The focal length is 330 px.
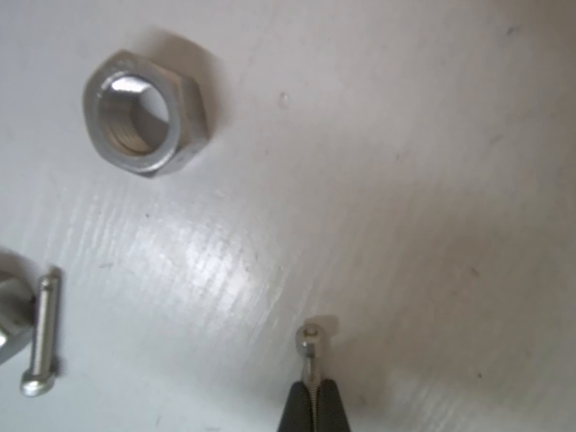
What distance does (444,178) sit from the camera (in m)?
0.08

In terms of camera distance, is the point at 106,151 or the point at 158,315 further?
the point at 158,315

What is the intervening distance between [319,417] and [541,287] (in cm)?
6.5

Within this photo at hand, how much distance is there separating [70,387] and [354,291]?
0.316ft

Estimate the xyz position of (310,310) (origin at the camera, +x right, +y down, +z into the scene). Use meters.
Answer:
(0.007, 0.025, 0.092)

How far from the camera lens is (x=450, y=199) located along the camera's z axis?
0.261 feet

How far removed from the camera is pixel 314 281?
3.55 inches

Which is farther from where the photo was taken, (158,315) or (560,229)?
(158,315)

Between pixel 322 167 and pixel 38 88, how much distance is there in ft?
0.25

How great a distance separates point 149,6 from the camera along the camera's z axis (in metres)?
0.08

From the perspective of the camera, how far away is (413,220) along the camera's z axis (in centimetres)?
8.2

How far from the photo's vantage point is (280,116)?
0.08m

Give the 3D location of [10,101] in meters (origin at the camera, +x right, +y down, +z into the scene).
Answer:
(-0.073, -0.028, 0.092)

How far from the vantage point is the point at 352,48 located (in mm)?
76

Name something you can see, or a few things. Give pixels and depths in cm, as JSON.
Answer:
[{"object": "screw", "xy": [42, 330], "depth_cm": 10.4}, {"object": "nut", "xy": [145, 114], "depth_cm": 8.7}]

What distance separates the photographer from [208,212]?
0.297 ft

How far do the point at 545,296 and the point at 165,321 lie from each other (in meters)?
0.11
